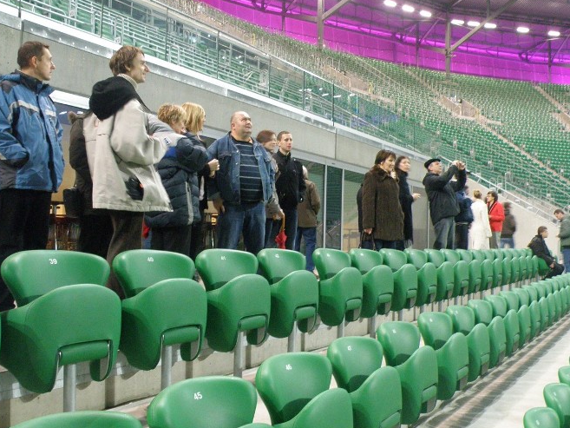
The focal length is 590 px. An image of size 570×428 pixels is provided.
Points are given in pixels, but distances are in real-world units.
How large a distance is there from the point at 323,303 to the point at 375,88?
1606 centimetres

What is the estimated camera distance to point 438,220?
557 cm

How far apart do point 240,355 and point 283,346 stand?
0.77 meters

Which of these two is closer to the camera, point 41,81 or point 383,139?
point 41,81

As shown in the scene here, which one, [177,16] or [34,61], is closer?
[34,61]

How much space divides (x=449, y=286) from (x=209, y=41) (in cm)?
322

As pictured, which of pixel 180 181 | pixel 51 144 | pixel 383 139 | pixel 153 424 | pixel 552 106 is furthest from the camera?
pixel 552 106

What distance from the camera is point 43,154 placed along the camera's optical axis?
2.42 metres

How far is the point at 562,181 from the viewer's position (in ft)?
49.7

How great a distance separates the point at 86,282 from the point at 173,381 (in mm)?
643

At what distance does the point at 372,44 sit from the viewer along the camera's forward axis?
25410 millimetres

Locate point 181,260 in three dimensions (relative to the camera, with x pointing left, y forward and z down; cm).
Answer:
(41, 234, 18)

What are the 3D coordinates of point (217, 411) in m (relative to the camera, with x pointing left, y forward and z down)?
(0.15, 1.32, 0.44)

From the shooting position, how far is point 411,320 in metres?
4.54

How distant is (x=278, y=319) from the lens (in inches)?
101

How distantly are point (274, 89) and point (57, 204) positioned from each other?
2.72 metres

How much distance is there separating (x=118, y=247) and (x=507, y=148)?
15.5m

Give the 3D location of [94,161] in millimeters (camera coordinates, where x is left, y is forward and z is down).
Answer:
(815, 2557, -226)

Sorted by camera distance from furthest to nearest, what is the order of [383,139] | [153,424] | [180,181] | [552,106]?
[552,106] → [383,139] → [180,181] → [153,424]

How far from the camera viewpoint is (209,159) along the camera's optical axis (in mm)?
3271

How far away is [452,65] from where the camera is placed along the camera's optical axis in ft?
90.6

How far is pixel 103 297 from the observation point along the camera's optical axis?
1.76 meters

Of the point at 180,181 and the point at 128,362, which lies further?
the point at 180,181
